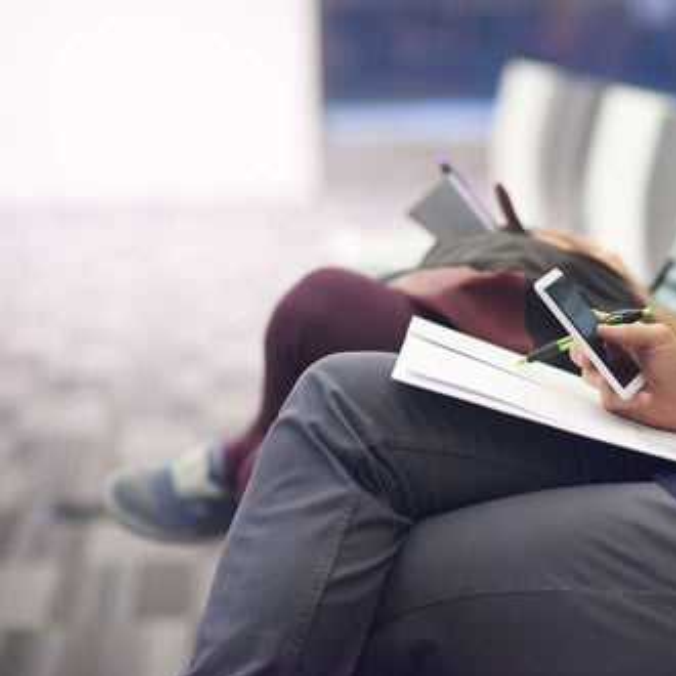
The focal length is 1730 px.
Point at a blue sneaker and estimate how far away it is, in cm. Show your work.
Position in the image: (173, 496)
Edges: (103, 502), (230, 492)
Apparent size = sqrt((230 - 103)^2 + (502 - 492)^2) = 127 px
Physical size ≈ 15.9 cm
Distance from the camera = focal length * physical size / apparent size = 1730 * 15.9 / 127 = 216.6 cm
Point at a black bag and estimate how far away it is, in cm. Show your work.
Position in the image: (533, 269)
Edges: (435, 244), (642, 304)
Apparent size = sqrt((642 - 435)^2 + (304 - 244)^2) = 216 px
Physical size ≈ 23.3 cm
Distance from the camera = focal length * physical size / apparent size = 1730 * 23.3 / 216 = 186.6 cm
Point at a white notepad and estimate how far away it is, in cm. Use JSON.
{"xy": [539, 396], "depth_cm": 156.4}
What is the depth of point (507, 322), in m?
1.79
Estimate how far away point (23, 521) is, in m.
2.43
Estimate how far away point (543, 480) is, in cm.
160.0
